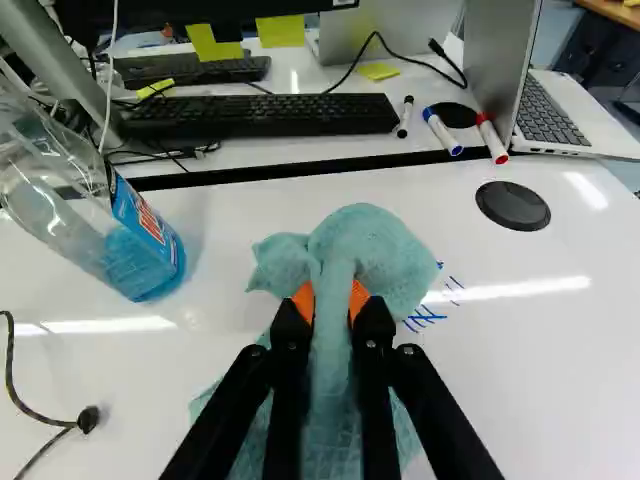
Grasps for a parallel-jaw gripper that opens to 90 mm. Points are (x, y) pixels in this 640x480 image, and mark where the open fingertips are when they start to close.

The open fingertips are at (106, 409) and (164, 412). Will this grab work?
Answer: No

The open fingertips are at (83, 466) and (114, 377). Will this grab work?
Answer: Yes

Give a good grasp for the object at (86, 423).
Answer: [[76, 451], [113, 389]]

